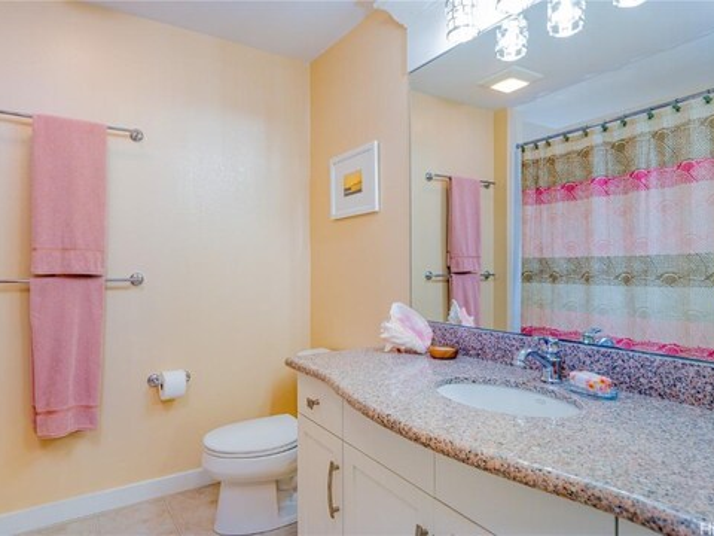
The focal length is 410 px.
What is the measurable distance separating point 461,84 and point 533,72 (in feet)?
0.97

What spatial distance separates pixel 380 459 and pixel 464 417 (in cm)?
31

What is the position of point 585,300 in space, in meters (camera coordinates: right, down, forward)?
(0.67, 0.09, 1.27)

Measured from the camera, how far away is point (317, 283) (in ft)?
7.98

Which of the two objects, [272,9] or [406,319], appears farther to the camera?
[272,9]

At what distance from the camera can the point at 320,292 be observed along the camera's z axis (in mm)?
2406

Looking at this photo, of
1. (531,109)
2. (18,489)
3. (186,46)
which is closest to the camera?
(531,109)

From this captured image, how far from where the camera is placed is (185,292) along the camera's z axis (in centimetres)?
208

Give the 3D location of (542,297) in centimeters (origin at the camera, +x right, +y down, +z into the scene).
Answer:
(60, 9, 139)

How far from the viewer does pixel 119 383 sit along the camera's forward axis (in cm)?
190

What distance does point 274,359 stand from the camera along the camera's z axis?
237 cm

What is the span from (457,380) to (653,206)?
696 mm

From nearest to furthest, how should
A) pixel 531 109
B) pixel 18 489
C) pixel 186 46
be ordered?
pixel 531 109 < pixel 18 489 < pixel 186 46

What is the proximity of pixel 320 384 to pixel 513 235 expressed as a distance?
0.85m

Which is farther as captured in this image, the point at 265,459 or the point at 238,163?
the point at 238,163

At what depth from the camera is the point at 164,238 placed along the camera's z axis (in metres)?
2.02

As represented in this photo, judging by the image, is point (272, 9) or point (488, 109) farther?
point (272, 9)

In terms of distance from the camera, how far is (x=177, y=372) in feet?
6.51

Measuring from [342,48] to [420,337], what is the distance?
161cm

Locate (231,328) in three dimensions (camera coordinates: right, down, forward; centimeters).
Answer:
(-70, 33, 222)

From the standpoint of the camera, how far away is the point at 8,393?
1.67m

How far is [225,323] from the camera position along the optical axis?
2.20 m

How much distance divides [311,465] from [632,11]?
1.67 metres
